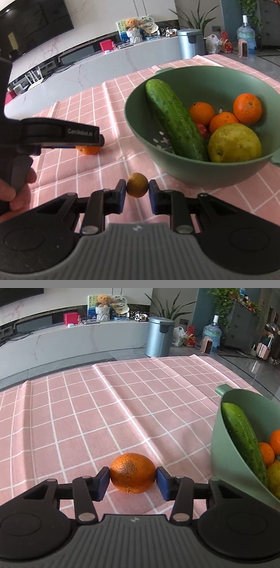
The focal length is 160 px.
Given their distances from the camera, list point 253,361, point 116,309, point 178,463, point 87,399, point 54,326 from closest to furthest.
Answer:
point 178,463
point 87,399
point 54,326
point 116,309
point 253,361

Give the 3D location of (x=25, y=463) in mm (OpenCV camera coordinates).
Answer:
(-149, 45, 168)

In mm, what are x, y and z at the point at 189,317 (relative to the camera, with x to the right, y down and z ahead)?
(726, -1611, 1851)

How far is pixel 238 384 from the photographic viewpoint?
0.41 metres

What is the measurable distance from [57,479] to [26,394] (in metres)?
0.21

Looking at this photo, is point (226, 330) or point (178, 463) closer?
point (178, 463)

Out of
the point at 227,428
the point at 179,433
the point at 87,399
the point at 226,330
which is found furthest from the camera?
the point at 226,330

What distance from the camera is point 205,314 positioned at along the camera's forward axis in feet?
6.17

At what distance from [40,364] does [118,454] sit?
146.5 cm

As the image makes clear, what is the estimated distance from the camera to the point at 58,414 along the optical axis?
0.24m

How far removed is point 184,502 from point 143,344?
5.940 ft

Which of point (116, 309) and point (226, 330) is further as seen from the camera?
point (226, 330)

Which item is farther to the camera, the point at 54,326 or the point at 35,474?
the point at 54,326

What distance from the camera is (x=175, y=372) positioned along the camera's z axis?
377 mm

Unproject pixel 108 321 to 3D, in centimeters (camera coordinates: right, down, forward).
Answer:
(-30.6, -106.4, 131.7)

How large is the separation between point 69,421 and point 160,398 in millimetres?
169

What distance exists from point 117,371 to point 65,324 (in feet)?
4.66

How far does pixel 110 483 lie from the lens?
0.17 m

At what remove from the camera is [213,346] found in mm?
1945

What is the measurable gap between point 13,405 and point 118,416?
8.69 inches

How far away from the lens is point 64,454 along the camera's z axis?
0.624 ft

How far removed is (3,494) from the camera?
0.435 feet
